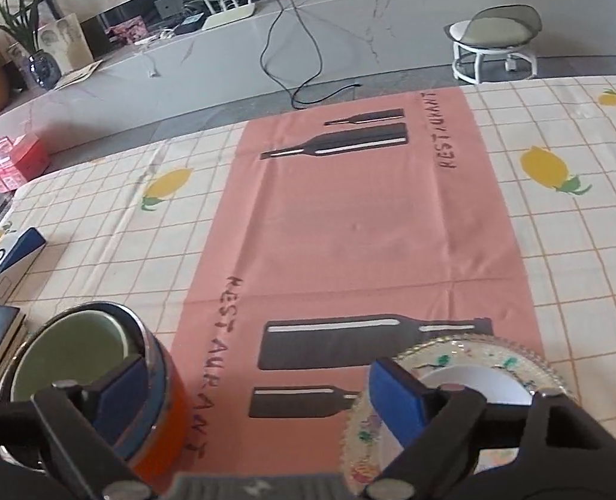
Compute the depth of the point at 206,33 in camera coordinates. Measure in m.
About 1.38 m
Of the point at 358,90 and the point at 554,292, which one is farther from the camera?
The point at 358,90
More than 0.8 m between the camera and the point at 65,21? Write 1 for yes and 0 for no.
1
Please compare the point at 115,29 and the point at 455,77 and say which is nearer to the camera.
The point at 455,77
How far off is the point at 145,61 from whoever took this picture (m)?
About 1.47 m
